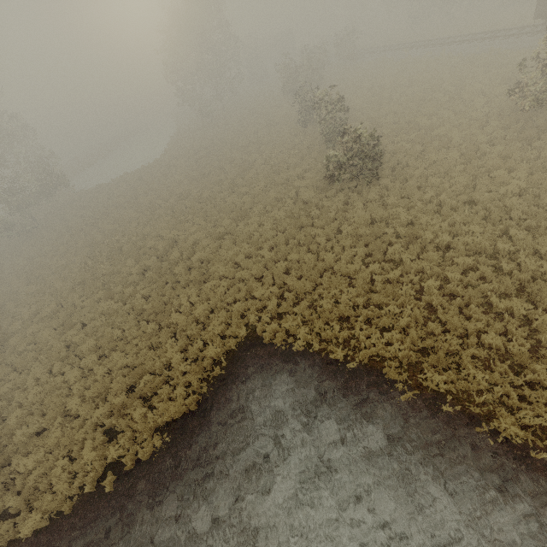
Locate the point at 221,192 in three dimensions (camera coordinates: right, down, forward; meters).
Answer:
(-4.15, -6.49, 21.97)

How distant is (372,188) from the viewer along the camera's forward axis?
13953 mm

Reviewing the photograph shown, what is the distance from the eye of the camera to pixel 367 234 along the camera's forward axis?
1237 centimetres

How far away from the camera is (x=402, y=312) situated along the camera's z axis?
9.40 m

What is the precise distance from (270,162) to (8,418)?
21184 millimetres

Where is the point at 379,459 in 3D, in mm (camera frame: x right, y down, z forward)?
(2679, 4718, 6941)

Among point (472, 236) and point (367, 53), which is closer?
point (472, 236)

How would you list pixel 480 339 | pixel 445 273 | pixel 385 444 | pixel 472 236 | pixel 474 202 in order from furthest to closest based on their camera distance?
pixel 474 202 > pixel 472 236 > pixel 445 273 > pixel 480 339 > pixel 385 444

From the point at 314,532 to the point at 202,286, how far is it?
1023cm

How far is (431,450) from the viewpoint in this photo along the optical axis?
6684mm

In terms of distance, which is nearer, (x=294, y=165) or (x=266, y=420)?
(x=266, y=420)

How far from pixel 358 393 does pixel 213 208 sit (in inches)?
642

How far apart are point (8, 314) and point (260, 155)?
22.2m

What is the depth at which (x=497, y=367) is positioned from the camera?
7191 millimetres

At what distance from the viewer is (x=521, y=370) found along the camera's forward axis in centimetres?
710

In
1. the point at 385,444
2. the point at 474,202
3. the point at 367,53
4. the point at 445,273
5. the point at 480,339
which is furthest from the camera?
the point at 367,53

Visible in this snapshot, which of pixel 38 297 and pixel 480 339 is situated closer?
pixel 480 339

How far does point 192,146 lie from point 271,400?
3441 cm

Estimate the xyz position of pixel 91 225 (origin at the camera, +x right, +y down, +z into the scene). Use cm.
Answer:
(-1708, -454, 2572)

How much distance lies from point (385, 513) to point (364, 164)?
14.2 m
